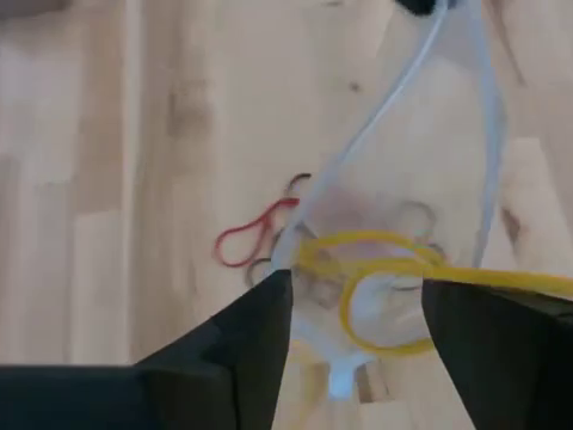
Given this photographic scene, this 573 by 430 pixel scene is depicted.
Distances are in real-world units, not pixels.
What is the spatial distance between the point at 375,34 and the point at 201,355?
0.354 m

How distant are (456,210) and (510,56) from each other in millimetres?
147

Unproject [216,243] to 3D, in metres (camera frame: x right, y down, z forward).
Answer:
(-0.056, 0.023, 0.320)

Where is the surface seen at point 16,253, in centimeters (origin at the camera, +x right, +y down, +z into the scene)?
(-23.2, 3.4, 35.2)

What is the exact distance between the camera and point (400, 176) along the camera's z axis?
12.34 inches

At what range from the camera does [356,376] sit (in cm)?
27.4

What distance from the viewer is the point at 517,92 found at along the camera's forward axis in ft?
1.008

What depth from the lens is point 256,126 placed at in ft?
1.127

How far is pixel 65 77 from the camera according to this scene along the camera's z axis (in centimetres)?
39.8

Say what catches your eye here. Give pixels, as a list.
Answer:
- yellow band [384,293]

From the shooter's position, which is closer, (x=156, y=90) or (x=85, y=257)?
(x=85, y=257)

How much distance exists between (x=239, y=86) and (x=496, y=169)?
0.234 m

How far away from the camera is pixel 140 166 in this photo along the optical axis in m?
0.354

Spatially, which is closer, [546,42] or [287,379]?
[287,379]

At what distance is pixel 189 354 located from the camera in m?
0.064

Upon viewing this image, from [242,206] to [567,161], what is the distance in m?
0.262

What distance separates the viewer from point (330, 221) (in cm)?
31.3

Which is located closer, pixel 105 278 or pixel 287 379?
pixel 287 379
